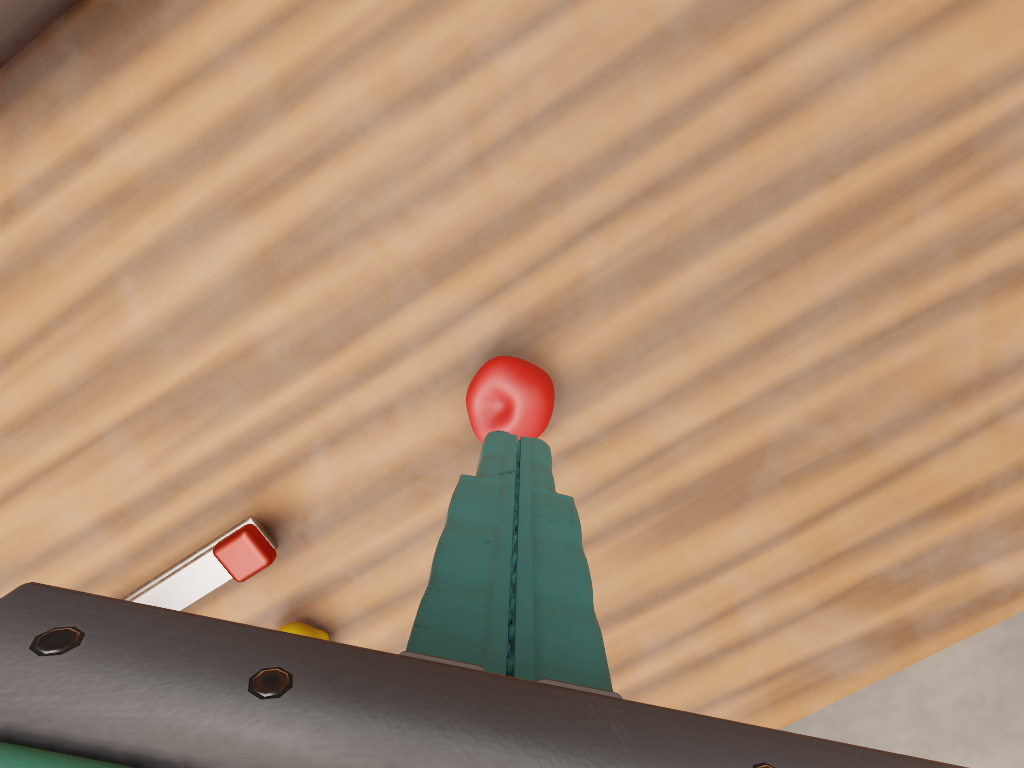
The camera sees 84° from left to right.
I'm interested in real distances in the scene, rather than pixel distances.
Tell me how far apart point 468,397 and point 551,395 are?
0.160 feet

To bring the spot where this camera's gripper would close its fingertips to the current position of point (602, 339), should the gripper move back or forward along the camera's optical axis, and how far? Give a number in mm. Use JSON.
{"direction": "forward", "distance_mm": 151}

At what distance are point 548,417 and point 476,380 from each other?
0.048m

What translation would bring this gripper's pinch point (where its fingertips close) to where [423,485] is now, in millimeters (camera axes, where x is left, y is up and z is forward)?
(59, -38, 176)

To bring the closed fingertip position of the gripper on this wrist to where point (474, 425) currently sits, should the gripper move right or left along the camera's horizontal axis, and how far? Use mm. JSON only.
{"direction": "left", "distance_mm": 22}

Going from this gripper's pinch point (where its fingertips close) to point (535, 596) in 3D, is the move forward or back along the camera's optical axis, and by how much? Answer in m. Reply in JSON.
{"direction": "back", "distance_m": 0.096}

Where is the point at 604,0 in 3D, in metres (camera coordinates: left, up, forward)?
(-0.051, 0.211, 0.314)

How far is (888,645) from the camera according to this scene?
1.316 ft

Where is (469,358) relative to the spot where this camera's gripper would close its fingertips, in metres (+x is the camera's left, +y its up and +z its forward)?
(0.027, 0.045, 0.156)

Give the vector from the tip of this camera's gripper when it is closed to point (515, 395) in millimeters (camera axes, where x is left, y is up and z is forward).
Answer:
(-2, 23, 114)

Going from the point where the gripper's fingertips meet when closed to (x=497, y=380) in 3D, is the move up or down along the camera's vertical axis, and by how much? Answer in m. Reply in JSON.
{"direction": "up", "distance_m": 0.031}

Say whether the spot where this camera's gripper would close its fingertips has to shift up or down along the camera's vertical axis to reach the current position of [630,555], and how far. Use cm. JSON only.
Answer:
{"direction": "down", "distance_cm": 8.8}

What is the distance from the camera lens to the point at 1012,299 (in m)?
0.345

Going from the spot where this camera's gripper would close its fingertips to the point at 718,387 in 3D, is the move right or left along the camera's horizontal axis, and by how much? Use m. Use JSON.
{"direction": "right", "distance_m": 0.131}

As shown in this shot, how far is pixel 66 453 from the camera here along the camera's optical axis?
38.4 cm

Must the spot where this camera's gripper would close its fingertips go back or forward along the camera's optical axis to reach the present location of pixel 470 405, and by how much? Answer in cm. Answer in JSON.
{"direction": "forward", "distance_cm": 12.6}

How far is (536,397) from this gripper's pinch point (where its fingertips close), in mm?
121

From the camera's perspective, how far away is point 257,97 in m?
0.330

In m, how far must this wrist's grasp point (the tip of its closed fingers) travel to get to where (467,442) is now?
0.171

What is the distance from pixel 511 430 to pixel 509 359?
41mm
